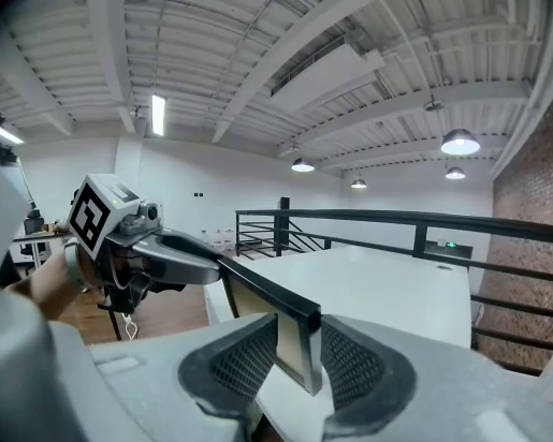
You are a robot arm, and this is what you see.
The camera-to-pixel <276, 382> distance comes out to 0.4 feet.
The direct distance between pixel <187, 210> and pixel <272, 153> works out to 9.3 feet.
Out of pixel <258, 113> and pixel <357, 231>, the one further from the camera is pixel <357, 231>.
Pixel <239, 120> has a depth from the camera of 11.4 feet.
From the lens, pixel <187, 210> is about 12.1 feet away.
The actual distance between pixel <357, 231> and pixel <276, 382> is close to 20.5 feet.
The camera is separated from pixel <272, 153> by 15.6 feet.
